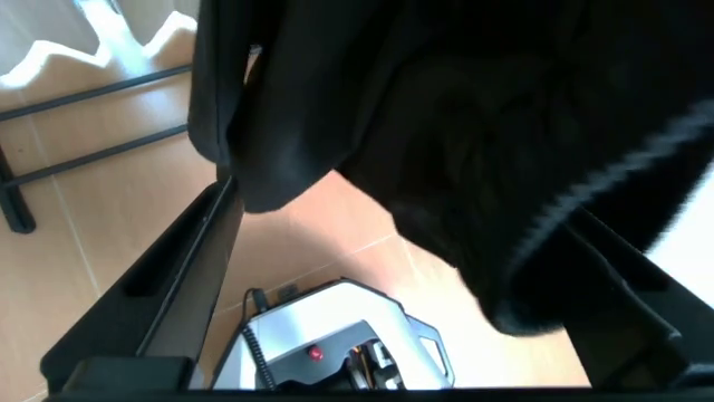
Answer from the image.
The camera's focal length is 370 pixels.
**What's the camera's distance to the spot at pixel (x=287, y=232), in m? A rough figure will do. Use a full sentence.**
In this image, the depth of the spot at pixel (x=287, y=232) is roughly 1.07 m.

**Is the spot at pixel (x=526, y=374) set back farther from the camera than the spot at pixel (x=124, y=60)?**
Yes

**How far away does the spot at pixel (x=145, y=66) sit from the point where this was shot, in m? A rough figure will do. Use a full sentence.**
From the lens, the spot at pixel (x=145, y=66) is about 1.01 m away.

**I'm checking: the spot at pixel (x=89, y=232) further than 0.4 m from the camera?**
Yes

